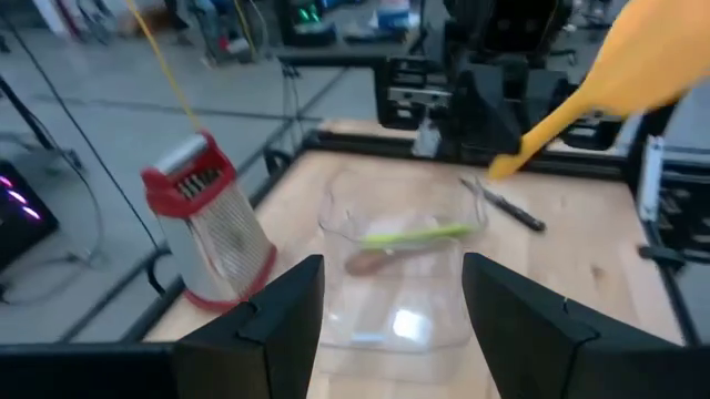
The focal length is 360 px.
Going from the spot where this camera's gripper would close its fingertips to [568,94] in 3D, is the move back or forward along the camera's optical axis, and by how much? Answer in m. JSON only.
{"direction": "forward", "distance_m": 0.141}

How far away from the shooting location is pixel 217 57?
15.518ft

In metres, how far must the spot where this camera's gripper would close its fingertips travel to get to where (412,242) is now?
0.536

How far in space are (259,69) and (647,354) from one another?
484.9cm

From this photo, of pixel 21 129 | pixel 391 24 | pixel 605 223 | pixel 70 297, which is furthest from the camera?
pixel 21 129

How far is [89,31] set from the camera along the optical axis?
5.478 m

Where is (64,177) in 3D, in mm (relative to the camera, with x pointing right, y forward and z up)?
(-2249, 2727, 194)

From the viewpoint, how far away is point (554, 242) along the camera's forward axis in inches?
24.13

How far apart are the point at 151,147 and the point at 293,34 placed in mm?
2404

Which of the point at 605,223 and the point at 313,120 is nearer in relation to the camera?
the point at 605,223

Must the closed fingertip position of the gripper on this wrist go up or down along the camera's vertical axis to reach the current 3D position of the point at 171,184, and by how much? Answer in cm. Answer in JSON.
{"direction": "up", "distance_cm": 4.2}

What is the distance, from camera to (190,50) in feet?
17.258

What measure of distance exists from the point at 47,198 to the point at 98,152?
26.50 inches

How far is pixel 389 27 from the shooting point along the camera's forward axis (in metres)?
1.203

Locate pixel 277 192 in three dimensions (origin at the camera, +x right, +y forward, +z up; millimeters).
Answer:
(-180, 808, 24)

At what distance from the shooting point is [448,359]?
470 millimetres

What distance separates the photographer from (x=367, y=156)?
88.7 cm

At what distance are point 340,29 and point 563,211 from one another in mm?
976

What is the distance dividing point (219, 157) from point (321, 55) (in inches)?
30.26

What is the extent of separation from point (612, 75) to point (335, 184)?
0.673 m

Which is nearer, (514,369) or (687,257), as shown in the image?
(514,369)

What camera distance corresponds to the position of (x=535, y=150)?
19.8cm

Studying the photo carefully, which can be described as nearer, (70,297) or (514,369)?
(514,369)

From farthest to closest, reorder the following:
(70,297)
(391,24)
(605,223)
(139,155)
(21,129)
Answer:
(21,129) → (139,155) → (70,297) → (391,24) → (605,223)

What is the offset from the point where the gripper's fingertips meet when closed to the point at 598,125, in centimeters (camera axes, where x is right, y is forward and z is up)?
(17.5, 16.5, 7.9)

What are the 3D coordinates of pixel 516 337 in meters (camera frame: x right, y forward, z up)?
(0.034, 0.076, -0.029)

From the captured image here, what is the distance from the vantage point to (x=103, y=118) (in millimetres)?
3661
